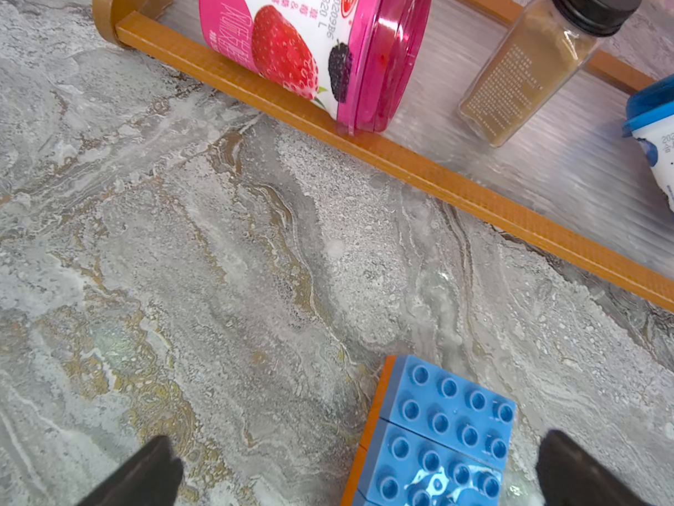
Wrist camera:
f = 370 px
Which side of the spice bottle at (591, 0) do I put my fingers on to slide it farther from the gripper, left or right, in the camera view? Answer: left
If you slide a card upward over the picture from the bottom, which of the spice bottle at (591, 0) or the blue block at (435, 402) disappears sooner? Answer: the blue block
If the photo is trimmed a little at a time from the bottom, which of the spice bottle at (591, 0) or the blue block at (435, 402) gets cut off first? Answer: the blue block
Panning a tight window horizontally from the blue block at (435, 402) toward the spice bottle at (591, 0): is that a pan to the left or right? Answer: right
